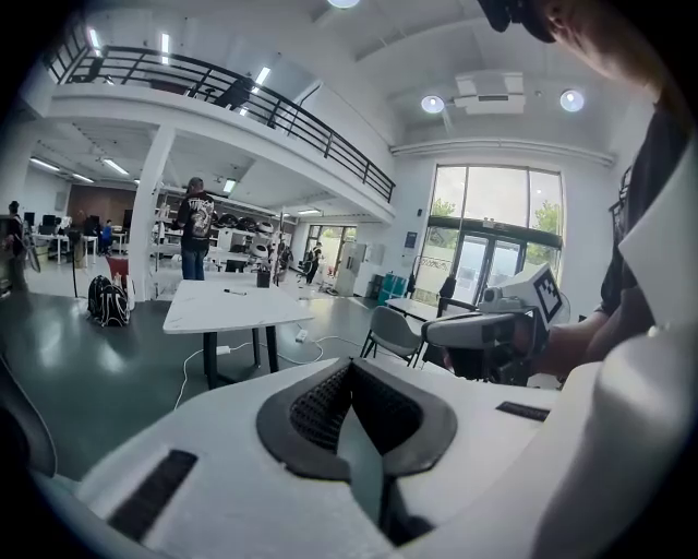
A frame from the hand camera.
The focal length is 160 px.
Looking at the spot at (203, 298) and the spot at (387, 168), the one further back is the spot at (387, 168).
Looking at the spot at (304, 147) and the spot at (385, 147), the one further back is the spot at (385, 147).
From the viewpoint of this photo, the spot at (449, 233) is 4.1 m away.
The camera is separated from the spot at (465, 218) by 3.7 m.
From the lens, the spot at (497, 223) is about 3.2 m away.
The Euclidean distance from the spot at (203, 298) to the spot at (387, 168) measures 5.6 m.
